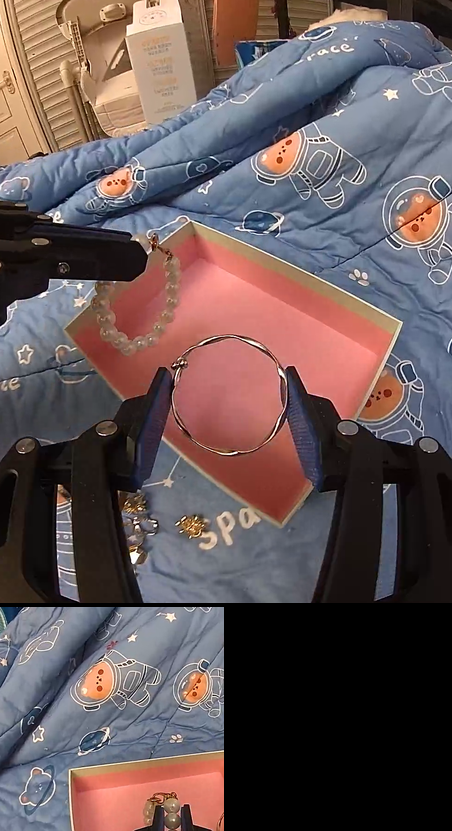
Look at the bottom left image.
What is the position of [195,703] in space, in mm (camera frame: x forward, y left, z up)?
(311, -125, 26)

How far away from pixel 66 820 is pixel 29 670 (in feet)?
0.59

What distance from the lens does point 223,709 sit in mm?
320

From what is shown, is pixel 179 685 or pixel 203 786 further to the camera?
pixel 179 685

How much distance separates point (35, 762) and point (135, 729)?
149 mm

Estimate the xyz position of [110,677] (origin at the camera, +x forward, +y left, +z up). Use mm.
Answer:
(265, 3, 51)

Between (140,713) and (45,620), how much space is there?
0.22 metres

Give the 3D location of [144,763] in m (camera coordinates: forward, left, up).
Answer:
(0.229, -0.036, -0.049)

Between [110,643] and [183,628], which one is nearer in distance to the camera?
[183,628]

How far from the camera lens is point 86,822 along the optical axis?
22.3 cm

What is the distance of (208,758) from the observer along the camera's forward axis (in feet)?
0.78

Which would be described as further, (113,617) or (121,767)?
(113,617)

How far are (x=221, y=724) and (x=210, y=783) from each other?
0.383ft

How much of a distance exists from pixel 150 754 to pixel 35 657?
0.20m

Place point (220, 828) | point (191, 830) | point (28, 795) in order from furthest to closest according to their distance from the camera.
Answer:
point (28, 795), point (220, 828), point (191, 830)

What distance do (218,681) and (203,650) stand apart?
58 mm

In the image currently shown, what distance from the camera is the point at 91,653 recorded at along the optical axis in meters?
0.33

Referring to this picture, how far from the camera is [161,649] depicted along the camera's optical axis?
0.26 metres

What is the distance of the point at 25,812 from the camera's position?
226 millimetres

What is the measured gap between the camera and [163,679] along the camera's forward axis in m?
0.29

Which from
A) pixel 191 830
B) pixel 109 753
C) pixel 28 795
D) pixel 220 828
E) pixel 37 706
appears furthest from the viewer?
pixel 109 753

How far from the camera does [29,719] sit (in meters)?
0.26

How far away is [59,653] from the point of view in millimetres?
258
